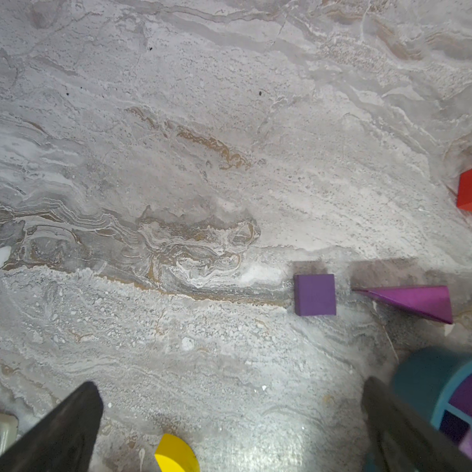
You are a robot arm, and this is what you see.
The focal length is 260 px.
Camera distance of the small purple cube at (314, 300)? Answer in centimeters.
Roughly 20.3 cm
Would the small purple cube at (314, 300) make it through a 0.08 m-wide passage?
Yes
